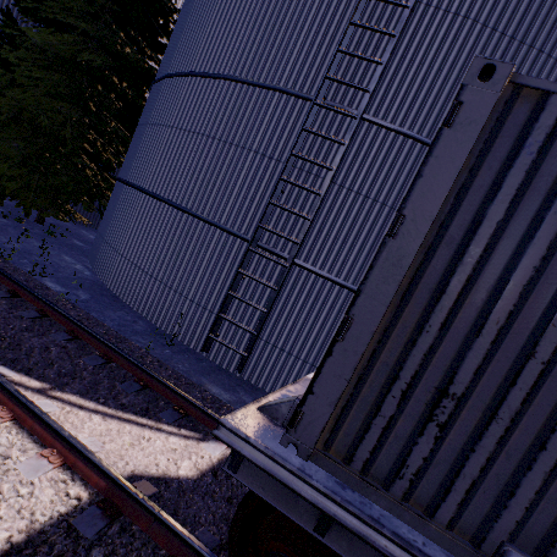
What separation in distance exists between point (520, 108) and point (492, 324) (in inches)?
48.9

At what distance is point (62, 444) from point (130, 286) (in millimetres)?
6835

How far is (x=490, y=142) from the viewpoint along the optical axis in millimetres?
2424

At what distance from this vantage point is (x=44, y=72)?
41.0ft

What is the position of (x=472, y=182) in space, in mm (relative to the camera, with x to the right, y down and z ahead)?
(1140, -552, 2440)

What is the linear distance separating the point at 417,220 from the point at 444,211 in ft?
0.54

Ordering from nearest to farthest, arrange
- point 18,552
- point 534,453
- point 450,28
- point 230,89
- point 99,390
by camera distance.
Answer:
point 534,453, point 18,552, point 99,390, point 450,28, point 230,89

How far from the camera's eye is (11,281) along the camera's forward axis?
6.94 meters

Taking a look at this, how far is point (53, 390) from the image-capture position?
14.8 feet

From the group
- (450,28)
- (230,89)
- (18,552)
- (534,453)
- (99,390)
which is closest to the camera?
(534,453)

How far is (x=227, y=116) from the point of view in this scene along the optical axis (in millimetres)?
9240

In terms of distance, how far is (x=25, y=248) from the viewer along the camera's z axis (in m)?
10.6

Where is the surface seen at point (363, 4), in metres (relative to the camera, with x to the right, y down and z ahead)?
(1.56, -5.07, 7.98)

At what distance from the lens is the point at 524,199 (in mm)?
2342

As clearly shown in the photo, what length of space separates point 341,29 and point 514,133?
724cm

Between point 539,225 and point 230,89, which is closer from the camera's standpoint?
point 539,225

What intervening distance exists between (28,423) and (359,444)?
10.8ft

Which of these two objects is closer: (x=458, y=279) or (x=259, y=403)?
(x=458, y=279)

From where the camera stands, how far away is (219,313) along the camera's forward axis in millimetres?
8238

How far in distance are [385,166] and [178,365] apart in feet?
18.5

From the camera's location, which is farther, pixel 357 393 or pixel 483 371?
pixel 357 393

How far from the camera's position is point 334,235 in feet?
26.8

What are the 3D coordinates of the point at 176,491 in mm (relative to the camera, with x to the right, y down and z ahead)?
(-1055, 2201, 3776)
